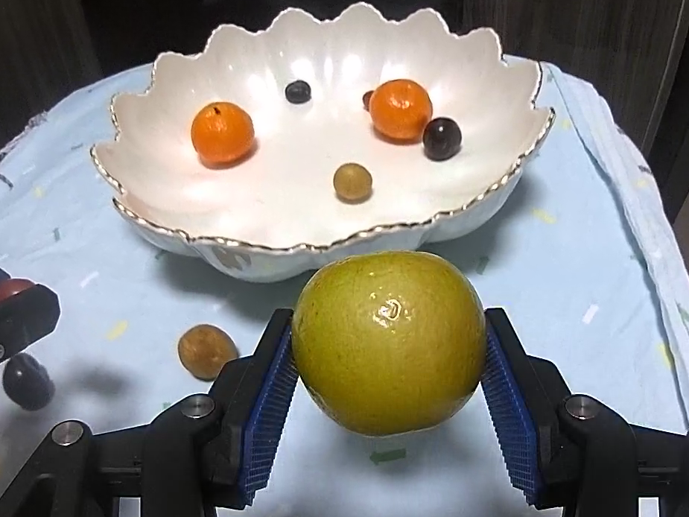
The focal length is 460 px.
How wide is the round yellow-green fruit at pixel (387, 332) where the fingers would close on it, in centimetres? 4
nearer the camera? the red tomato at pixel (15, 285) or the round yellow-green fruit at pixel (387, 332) round yellow-green fruit
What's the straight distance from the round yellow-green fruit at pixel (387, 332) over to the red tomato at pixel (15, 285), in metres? 0.14
